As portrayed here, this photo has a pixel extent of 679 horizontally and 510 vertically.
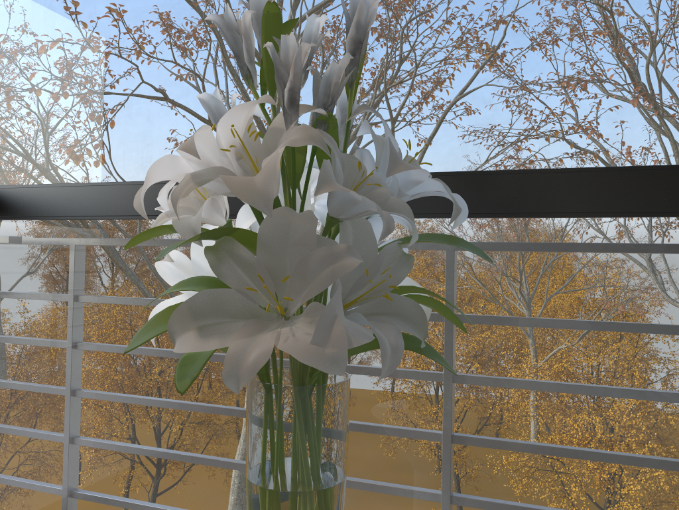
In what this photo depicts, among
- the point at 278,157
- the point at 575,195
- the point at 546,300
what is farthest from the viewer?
the point at 546,300

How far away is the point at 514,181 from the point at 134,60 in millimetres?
3335

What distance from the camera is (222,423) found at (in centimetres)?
3567

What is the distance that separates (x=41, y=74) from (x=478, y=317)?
11.9 ft

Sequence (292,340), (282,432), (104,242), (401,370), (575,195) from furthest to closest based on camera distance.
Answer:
(104,242) > (401,370) > (575,195) > (282,432) > (292,340)

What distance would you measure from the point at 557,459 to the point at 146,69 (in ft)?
108

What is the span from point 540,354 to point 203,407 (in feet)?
104

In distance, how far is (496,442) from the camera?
14.5ft

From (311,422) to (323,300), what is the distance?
169 millimetres

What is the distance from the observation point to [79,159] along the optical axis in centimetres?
1005

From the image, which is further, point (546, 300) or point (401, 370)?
point (546, 300)

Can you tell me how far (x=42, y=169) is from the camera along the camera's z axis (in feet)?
40.6

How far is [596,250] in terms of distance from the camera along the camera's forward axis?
451cm

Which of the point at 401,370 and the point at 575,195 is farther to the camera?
the point at 401,370

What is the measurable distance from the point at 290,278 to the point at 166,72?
3513 mm

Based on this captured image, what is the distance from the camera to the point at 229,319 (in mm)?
648

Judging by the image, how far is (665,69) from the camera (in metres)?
2.70

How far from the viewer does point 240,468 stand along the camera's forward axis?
5.11 metres

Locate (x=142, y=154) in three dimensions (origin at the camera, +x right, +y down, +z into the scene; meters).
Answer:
(-1.26, -0.60, 3.74)

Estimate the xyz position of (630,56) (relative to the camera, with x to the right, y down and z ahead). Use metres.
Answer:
(6.61, -4.37, 13.34)

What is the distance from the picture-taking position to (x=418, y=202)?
121cm

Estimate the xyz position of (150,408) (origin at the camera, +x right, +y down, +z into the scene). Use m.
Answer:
(-10.98, 9.28, 34.23)

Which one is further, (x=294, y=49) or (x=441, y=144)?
(x=441, y=144)
